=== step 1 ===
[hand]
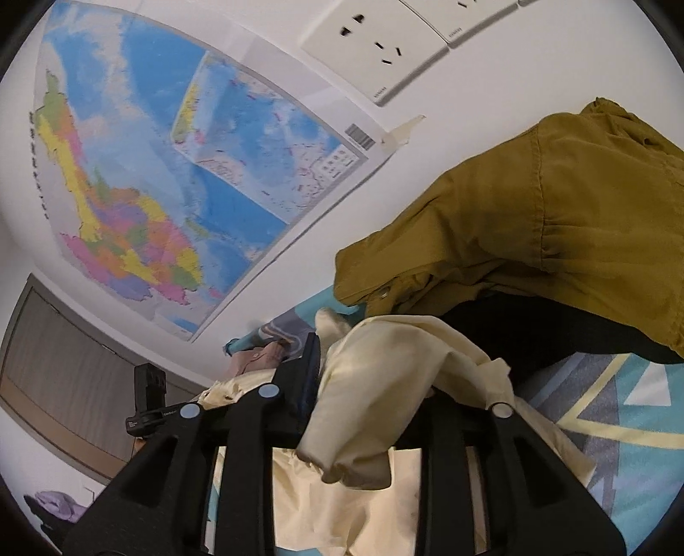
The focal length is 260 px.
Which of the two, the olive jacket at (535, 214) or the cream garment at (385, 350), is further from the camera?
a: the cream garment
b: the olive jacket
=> b
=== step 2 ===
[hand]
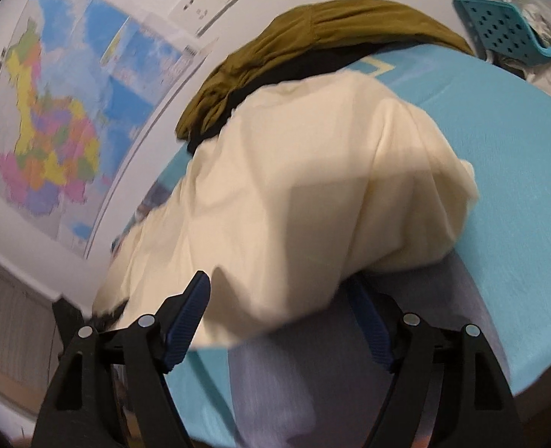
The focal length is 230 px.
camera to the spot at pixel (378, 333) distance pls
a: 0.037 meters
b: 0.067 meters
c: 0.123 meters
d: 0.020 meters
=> b
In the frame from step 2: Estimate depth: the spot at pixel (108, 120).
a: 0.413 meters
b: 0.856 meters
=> a
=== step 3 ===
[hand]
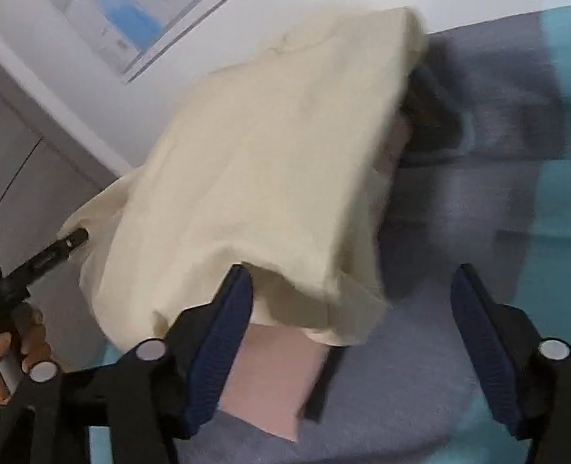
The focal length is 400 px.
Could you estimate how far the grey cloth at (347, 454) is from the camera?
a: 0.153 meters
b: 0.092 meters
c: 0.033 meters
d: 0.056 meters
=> a
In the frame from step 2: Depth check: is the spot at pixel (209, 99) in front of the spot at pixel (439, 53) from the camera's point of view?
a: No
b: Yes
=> a
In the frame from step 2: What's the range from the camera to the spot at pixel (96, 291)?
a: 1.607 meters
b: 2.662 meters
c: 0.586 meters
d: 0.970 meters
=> d
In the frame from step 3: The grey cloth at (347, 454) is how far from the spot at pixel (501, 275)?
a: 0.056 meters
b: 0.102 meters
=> b
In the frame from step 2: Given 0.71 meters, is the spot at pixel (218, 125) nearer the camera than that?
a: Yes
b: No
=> a
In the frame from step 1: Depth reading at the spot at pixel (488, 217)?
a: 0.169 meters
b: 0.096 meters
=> a
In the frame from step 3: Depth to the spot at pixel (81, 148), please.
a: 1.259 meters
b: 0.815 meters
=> a
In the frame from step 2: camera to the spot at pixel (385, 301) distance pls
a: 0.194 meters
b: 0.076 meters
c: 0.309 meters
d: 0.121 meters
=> b
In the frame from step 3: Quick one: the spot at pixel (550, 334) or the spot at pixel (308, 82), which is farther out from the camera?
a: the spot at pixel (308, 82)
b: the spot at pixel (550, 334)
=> a
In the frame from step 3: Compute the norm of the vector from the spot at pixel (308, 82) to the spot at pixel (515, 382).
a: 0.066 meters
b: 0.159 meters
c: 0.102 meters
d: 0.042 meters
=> b
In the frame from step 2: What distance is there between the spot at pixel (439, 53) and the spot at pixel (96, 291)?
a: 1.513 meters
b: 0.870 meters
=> a
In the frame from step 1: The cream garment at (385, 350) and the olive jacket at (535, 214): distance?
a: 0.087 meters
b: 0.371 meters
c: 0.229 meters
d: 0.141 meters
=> d
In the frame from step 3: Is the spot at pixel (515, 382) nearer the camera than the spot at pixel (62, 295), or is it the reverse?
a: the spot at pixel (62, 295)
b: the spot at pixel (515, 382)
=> b
